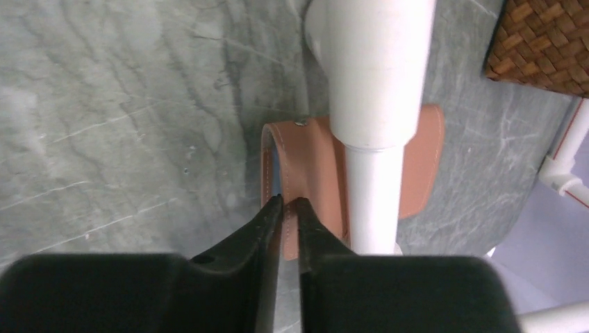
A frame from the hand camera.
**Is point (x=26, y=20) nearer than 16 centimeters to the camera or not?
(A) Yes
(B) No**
A

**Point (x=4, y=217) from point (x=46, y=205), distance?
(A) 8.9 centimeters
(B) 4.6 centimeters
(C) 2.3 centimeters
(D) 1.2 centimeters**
D

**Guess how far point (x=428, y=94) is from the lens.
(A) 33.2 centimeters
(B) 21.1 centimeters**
B

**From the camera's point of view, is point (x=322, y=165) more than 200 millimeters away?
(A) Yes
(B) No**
B

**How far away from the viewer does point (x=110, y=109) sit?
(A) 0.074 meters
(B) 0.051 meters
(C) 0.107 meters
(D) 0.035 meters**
C

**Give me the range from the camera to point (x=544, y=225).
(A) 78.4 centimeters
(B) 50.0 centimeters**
B

